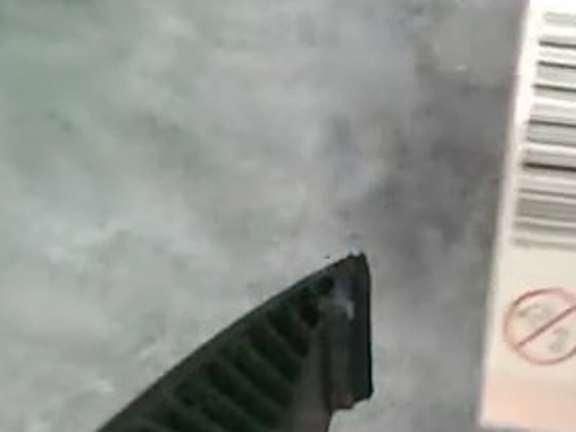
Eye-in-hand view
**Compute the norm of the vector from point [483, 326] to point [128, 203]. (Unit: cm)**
approx. 5.1 centimetres

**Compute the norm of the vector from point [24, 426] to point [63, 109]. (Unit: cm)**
approx. 4.9 centimetres

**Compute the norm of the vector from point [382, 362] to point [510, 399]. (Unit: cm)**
approx. 2.2 centimetres

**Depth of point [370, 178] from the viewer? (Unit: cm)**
approx. 12.4 centimetres

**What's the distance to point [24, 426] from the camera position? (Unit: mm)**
approx. 146 millimetres

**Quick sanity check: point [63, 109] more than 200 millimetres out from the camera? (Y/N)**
N

